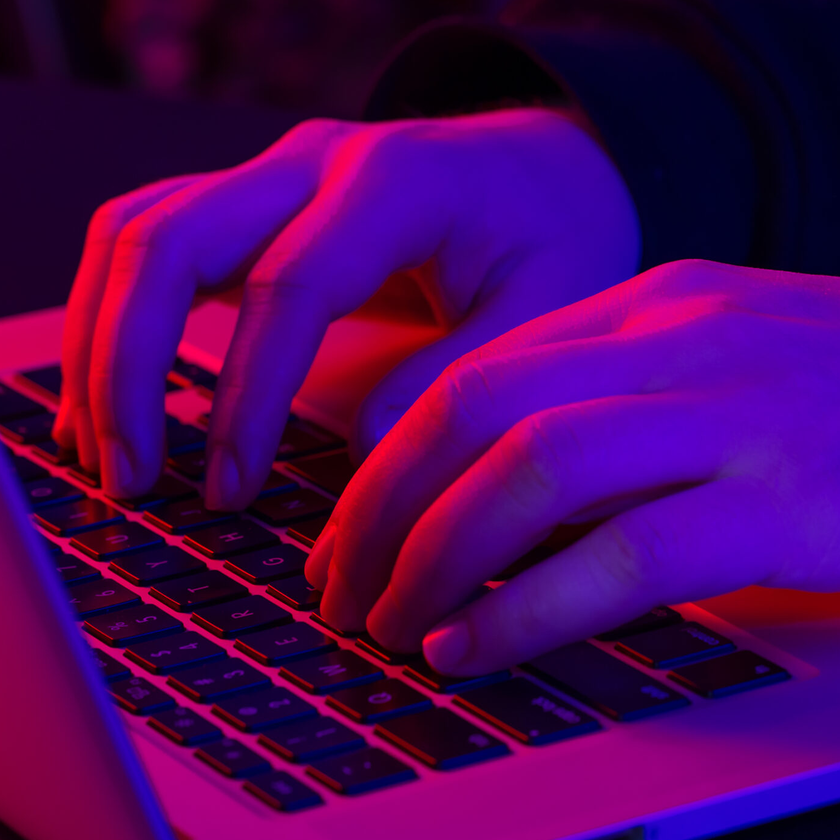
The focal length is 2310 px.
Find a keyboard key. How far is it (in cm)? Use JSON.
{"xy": [604, 683], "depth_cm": 45.9}
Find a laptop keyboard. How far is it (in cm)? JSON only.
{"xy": [267, 633], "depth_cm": 48.6}
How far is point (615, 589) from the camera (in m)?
0.465
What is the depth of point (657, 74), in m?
0.694
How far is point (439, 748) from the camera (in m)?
0.434
